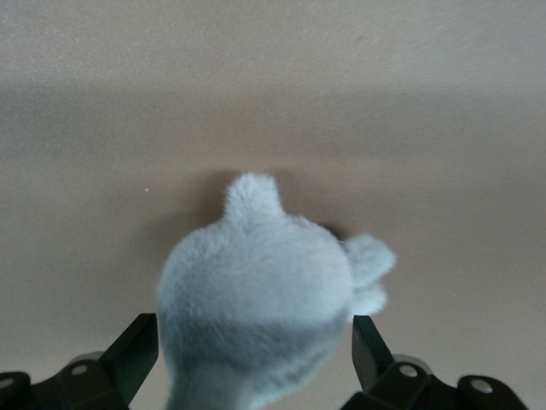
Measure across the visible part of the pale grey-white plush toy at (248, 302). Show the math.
Real size ≈ 7.4 cm
Opposite edges: (180, 242), (319, 365)
Apparent size = √((319 - 180)² + (365 - 242)²) = 186 px
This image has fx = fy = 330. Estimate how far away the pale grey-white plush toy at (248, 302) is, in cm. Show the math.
Distance from the camera = focal length · real size / apparent size = 330 · 7.4 / 186 = 13.1 cm
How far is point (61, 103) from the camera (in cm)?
14.1
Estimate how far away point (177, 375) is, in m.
0.115
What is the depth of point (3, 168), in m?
0.147
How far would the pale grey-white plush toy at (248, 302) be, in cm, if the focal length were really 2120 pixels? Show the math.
Distance from the camera = focal length · real size / apparent size = 2120 · 7.4 / 186 = 84.3 cm
